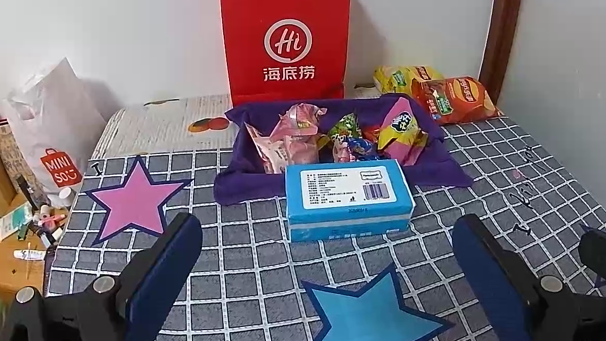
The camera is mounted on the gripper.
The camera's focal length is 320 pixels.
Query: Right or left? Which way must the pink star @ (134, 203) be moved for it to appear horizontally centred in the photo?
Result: right
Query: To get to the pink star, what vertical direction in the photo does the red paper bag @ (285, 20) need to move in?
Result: down
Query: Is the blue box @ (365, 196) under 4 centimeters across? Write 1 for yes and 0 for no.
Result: 0
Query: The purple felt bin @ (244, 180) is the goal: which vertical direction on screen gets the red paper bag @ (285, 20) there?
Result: down
